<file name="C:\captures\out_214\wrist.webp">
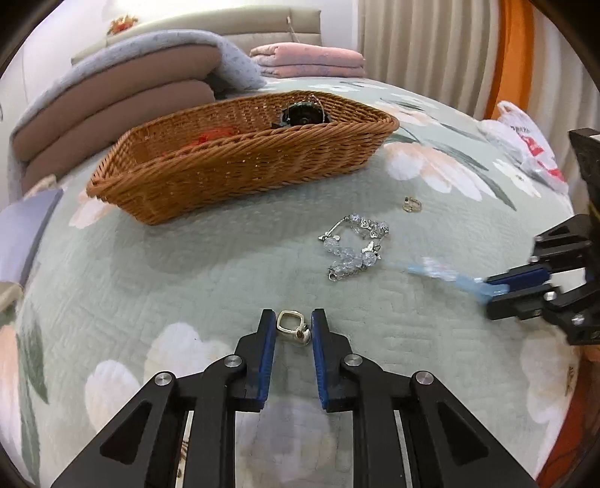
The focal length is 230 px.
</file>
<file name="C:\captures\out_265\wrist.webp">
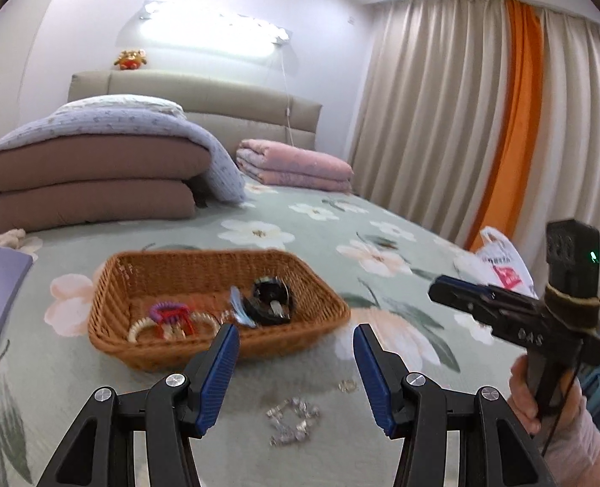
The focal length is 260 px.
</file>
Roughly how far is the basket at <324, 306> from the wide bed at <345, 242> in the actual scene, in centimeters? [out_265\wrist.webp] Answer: 42.8
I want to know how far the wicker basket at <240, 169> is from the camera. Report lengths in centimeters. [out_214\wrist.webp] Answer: 16.6
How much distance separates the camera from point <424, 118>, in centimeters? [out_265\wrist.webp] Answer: 165.2
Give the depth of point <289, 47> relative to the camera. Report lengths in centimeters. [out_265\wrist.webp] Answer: 171.9
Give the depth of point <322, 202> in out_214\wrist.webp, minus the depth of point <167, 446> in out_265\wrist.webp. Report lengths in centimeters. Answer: 15.0
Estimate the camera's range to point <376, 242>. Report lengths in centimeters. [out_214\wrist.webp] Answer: 16.2
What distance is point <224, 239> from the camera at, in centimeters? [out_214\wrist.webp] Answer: 16.5
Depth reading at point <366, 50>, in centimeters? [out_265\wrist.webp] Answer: 204.3
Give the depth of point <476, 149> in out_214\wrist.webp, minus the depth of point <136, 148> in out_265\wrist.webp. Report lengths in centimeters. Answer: -17.0
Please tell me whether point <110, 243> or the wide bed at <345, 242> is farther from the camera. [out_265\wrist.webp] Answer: wide bed at <345, 242>
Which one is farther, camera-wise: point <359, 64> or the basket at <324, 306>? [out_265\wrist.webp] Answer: point <359, 64>
